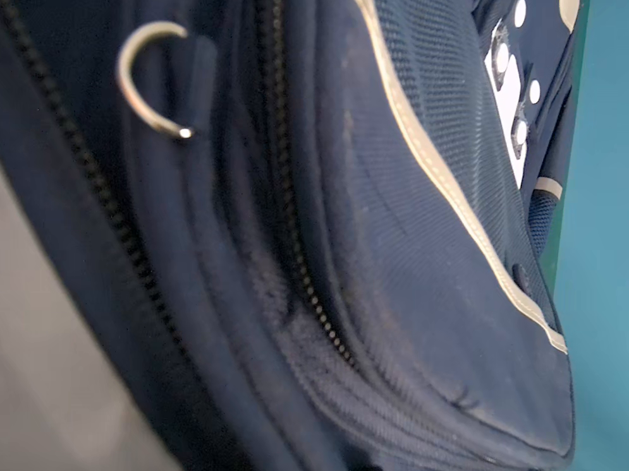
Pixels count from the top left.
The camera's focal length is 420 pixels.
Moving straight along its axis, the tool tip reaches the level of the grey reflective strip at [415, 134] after 28 millimetres.
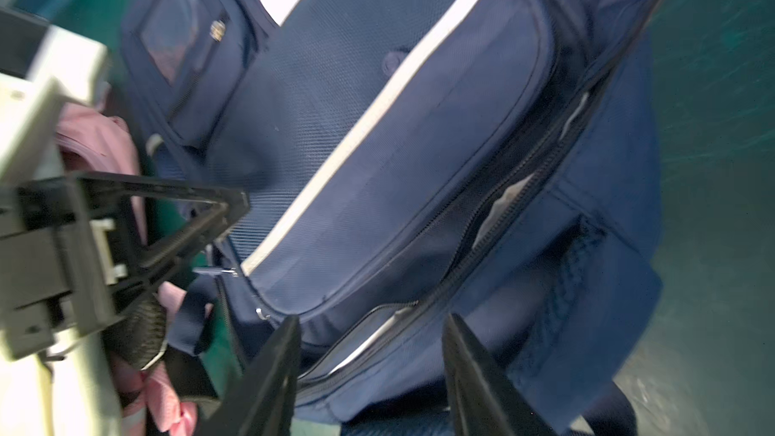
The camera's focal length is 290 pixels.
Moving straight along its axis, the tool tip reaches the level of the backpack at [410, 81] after 95 millimetres.
